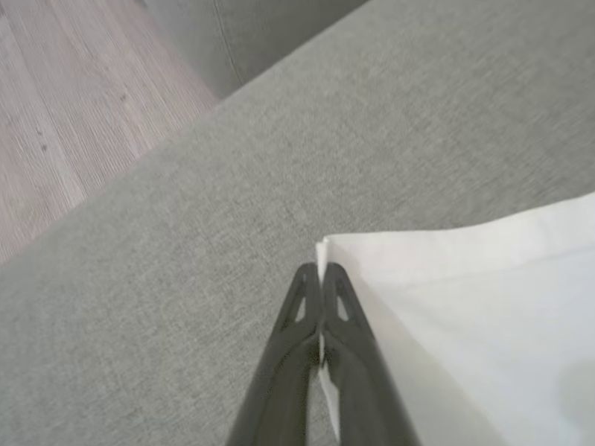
Input: Not the pixel distance, the real one: how far is the white sleeve at (552,293) from the surface at (479,283)?
Output: 0.8 inches
Input: Let me know whether the surface at (422,323) is farther from the camera than 10 inches.
Output: No
Input: How far does the white sleeve at (552,293) lie from the point of view of this shot?
Output: 4.1 inches
